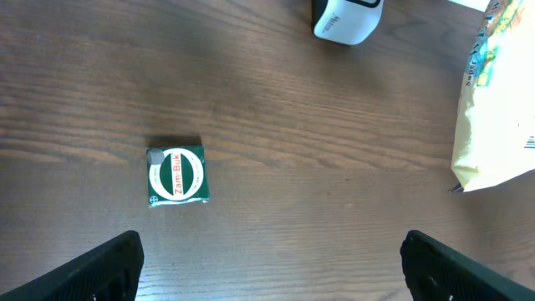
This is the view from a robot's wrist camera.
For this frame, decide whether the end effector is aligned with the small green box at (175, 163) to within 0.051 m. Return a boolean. False
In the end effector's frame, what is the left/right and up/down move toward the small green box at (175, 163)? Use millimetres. 102 mm left, 70 mm down.
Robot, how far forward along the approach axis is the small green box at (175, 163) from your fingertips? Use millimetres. 188 mm forward.
